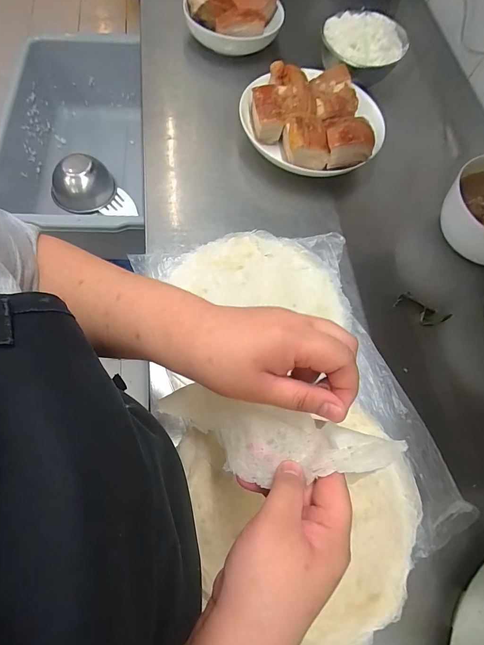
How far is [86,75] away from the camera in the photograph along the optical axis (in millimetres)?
960

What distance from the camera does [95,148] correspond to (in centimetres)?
100.2

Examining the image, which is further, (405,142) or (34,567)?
(405,142)

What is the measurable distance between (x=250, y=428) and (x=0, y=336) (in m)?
0.183

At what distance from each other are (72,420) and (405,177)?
0.937 metres

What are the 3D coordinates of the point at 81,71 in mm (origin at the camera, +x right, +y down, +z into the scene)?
(-449, -663, 951)

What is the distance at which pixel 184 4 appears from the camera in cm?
76.0

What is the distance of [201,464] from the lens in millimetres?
357

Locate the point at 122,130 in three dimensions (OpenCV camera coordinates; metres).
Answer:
(-0.359, -0.538, 1.007)

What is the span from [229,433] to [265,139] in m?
0.566

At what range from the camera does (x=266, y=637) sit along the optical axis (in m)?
0.157

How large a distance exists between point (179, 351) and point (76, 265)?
0.137 metres

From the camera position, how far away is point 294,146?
23.93 inches

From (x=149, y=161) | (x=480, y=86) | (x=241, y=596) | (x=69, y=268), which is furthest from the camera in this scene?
(x=480, y=86)

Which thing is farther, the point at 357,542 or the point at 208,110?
the point at 208,110

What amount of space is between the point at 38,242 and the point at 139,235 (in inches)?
14.96

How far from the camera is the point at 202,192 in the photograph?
2.028 ft

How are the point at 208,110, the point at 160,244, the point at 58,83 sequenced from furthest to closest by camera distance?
the point at 58,83 > the point at 208,110 > the point at 160,244

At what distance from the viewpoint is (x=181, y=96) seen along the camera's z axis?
75.1 cm

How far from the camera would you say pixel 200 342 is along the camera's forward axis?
229 mm

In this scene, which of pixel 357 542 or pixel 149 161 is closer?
pixel 357 542

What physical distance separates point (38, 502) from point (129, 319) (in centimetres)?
14.2

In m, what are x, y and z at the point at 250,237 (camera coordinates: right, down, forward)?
(0.005, -0.129, 0.574)
